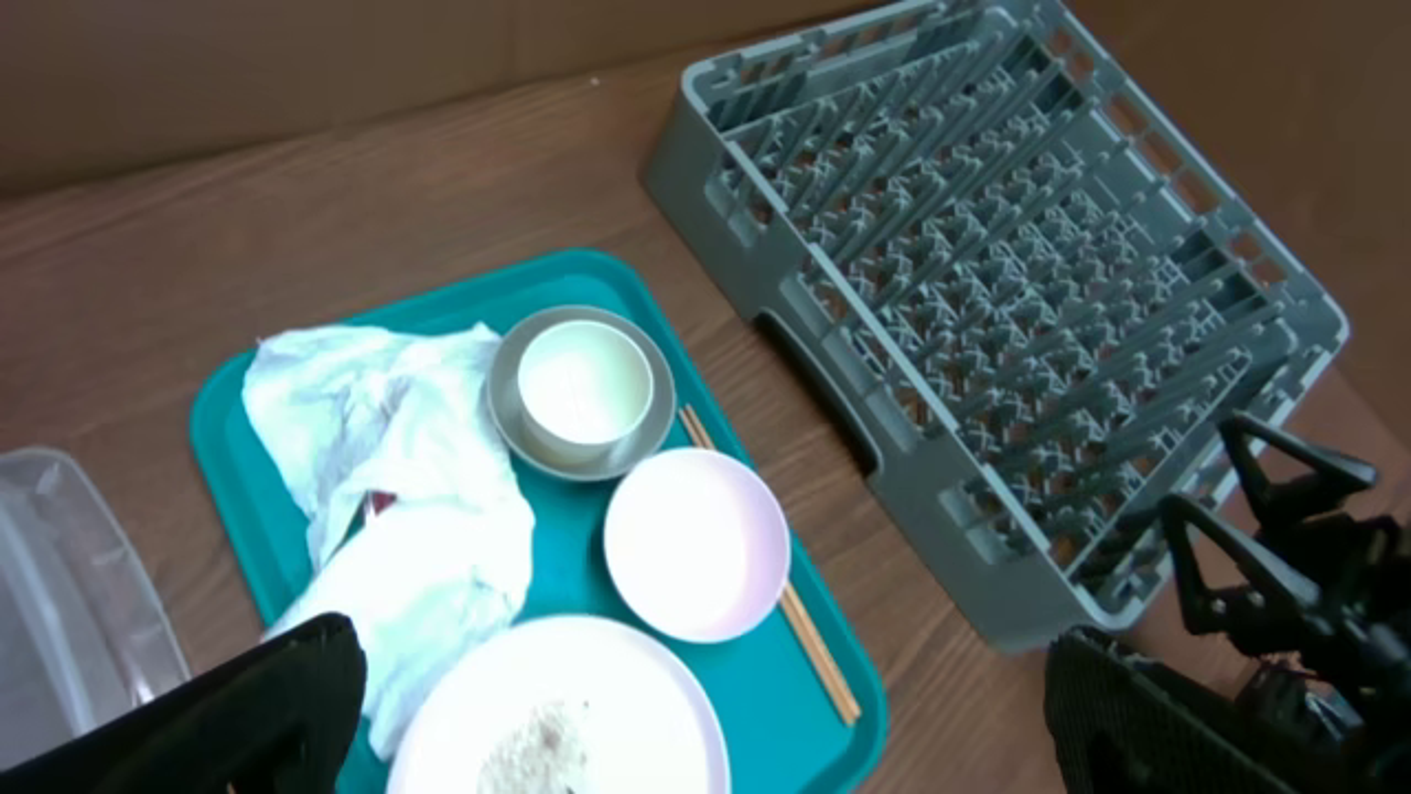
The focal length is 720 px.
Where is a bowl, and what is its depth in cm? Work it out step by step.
Pixel: (697, 528)
Opposite edges: (697, 448), (697, 640)
Span in the image = 640 - 448 = 192 px
Real span ≈ 11.7 cm
Depth = focal length · real span / span in the image = 720 · 11.7 / 192 = 43.9 cm
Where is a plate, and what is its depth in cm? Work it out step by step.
Pixel: (569, 660)
Opposite edges: (424, 704), (711, 704)
Span in the image = 711 - 424 = 287 px
Real span ≈ 16.3 cm
Depth = focal length · real span / span in the image = 720 · 16.3 / 287 = 40.9 cm
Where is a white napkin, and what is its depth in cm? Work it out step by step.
Pixel: (364, 406)
Opposite edges: (308, 549), (531, 521)
Span in the image = √((531 - 308)² + (549 - 521)²) = 225 px
Real span ≈ 12.4 cm
Depth = focal length · real span / span in the image = 720 · 12.4 / 225 = 39.7 cm
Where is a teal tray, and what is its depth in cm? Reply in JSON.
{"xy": [796, 750], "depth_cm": 45.6}
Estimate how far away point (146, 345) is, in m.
0.428
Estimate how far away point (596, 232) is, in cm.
56.6
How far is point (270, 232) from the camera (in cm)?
48.1
